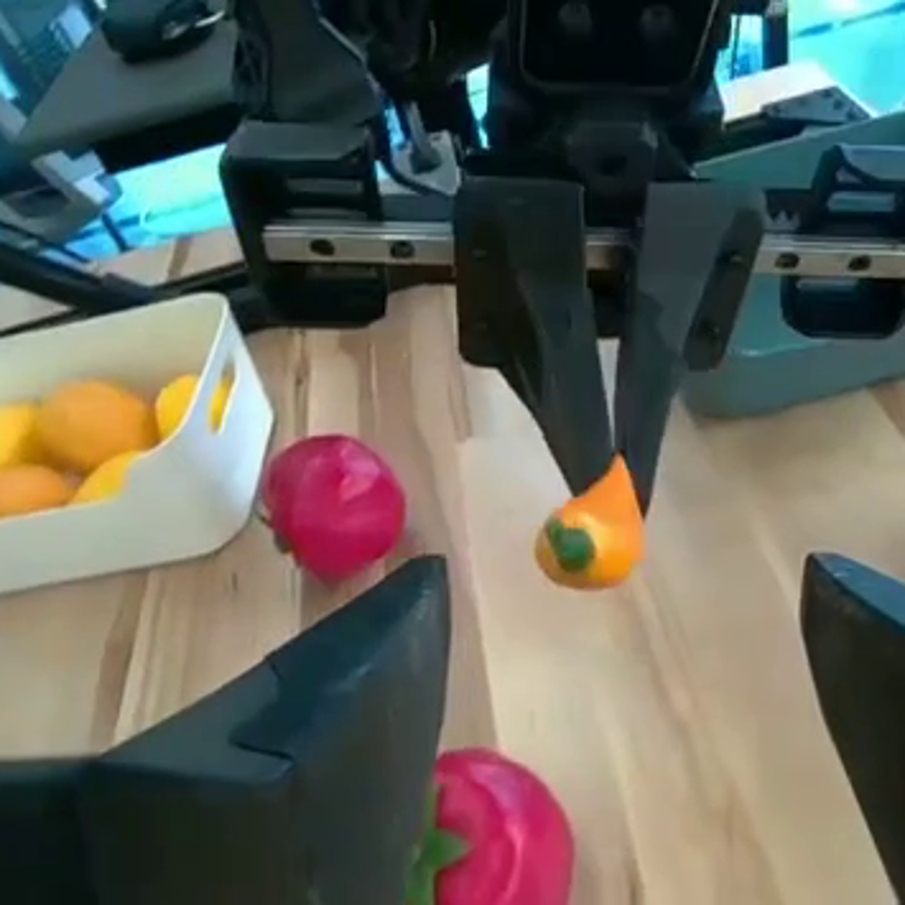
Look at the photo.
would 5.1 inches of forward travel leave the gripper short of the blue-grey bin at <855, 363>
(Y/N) Y.
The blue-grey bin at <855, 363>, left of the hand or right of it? Right, judging by the image.
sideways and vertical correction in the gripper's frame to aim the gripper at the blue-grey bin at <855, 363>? You'd move 5.3 inches to the right and 1.9 inches down.
